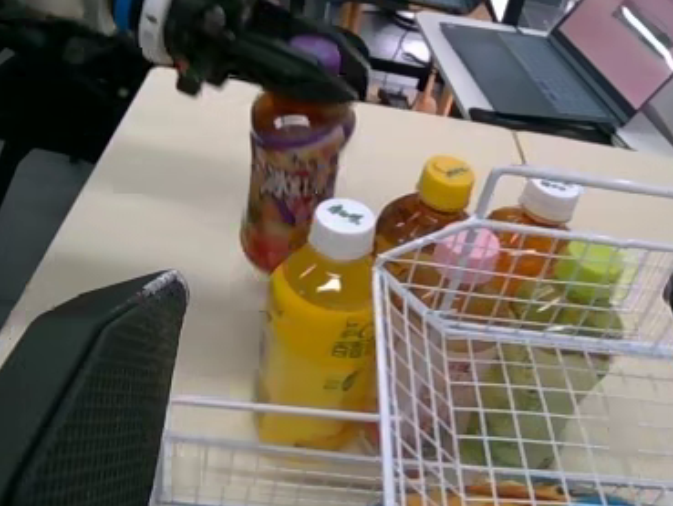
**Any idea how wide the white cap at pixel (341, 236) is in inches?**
Around 1.1 inches across.

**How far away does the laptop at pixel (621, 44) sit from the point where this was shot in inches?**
The depth is 40.3 inches.

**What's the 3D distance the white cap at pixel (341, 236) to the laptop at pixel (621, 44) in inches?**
About 33.0 inches.

